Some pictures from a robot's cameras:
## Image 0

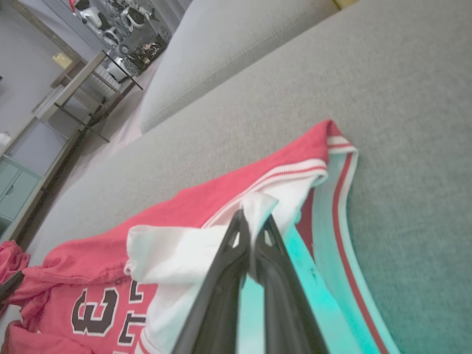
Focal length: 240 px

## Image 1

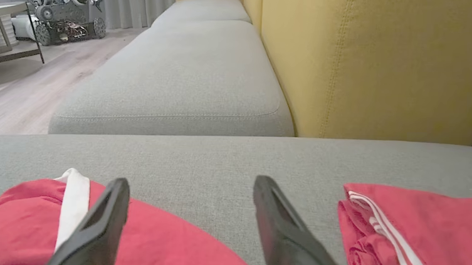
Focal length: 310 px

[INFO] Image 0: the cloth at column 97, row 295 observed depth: 0.23 m
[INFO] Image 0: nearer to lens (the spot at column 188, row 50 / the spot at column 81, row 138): The spot at column 188, row 50
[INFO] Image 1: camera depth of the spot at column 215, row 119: 0.66 m
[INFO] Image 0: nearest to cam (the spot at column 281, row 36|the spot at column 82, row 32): The spot at column 281, row 36
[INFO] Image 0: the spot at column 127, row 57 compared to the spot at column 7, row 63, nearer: The spot at column 7, row 63
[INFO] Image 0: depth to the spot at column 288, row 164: 0.15 m
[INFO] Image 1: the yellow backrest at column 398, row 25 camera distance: 0.53 m
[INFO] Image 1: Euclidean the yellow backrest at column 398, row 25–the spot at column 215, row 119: 0.35 m
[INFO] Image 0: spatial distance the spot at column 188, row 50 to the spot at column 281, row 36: 0.28 m
